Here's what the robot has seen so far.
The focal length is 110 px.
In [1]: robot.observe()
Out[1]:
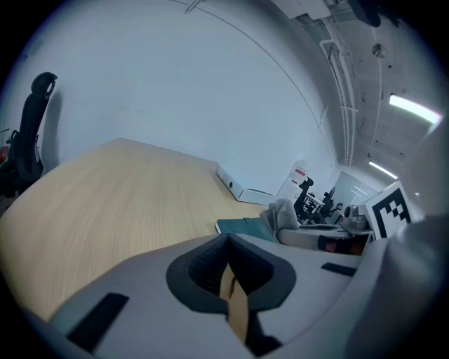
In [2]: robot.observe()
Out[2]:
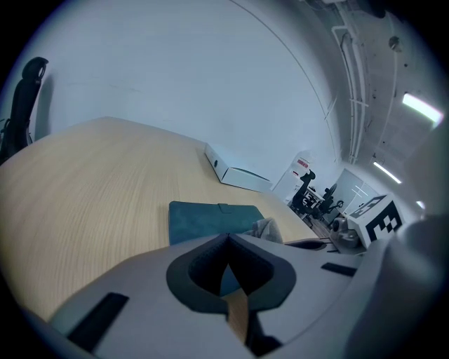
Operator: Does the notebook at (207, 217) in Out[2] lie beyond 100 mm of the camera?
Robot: Yes.
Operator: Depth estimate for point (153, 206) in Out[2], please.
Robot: It's 160 mm away.
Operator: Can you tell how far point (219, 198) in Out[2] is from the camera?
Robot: Depth: 273 mm.
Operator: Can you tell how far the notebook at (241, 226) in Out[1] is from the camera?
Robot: Its depth is about 272 mm.
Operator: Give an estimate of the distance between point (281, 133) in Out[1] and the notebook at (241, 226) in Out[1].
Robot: Straight line: 1451 mm.
